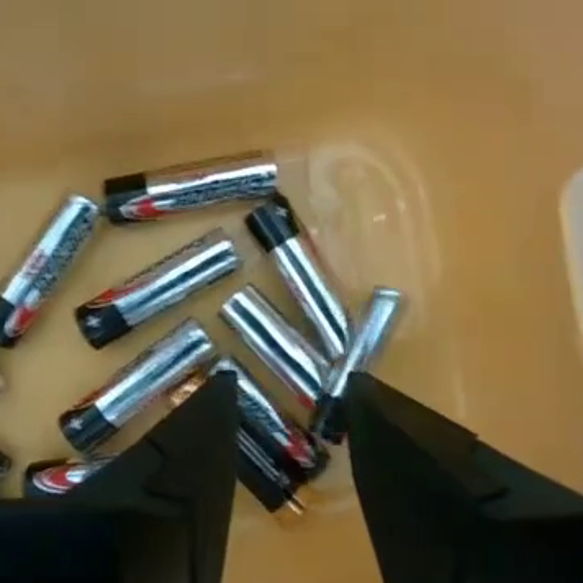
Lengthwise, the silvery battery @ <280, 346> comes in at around 3.5 centimetres.
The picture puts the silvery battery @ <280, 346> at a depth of 14.6 centimetres.
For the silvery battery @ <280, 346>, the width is 1.3 centimetres.
